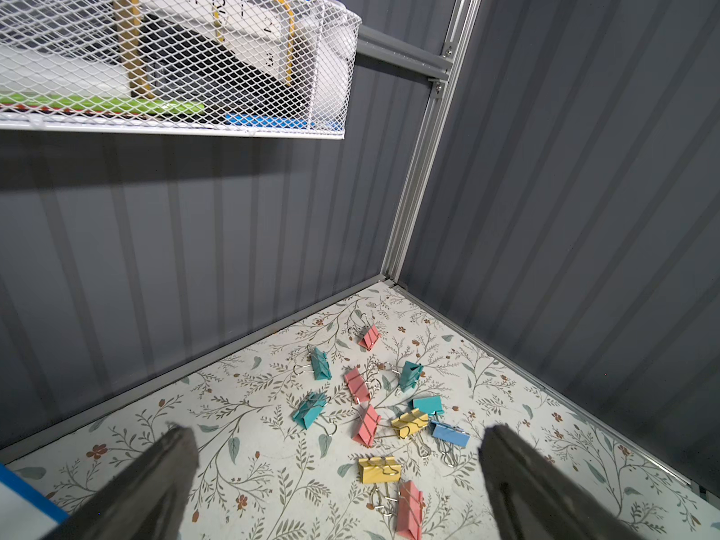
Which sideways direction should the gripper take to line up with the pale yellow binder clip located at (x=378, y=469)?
Right.
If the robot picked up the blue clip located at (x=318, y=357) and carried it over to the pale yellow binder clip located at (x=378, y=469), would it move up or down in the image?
Down.
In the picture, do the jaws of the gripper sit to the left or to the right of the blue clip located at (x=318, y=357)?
Right.
